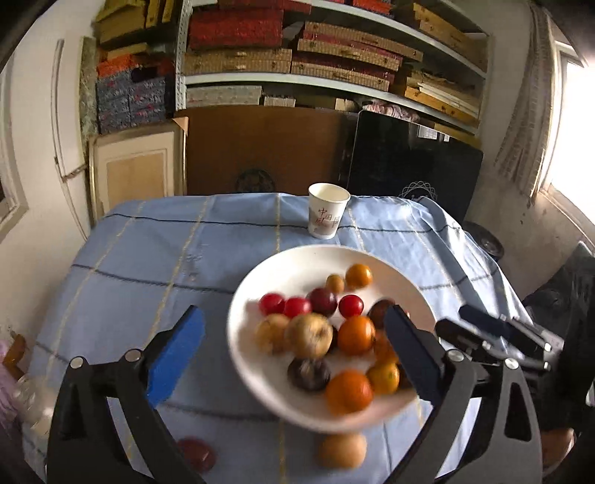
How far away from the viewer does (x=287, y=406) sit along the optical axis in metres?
0.17

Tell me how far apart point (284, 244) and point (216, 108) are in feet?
3.14

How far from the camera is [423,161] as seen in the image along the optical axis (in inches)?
43.32

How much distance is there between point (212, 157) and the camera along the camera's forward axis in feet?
3.55

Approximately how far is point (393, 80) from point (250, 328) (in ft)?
4.72

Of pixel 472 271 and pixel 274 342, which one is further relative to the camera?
pixel 472 271

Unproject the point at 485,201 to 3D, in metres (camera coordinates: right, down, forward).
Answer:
(1.341, -0.303, 1.160)

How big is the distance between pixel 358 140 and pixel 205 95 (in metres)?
0.83

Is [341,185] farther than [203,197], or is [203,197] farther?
[341,185]

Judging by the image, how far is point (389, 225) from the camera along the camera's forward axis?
1.583ft

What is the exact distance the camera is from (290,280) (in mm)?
314

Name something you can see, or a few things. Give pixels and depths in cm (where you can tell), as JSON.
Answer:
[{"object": "blue tablecloth", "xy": [156, 260], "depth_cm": 32.5}, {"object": "tan round fruit", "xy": [341, 450]}, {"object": "dark red fruit", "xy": [196, 454]}]

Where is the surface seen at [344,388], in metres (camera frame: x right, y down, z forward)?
(0.044, 0.123, 0.167)

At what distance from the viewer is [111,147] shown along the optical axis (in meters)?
0.87

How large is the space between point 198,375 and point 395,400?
21.1 centimetres

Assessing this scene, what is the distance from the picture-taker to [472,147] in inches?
40.43

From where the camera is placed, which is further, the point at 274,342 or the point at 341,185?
the point at 341,185

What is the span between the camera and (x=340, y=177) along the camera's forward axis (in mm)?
1239
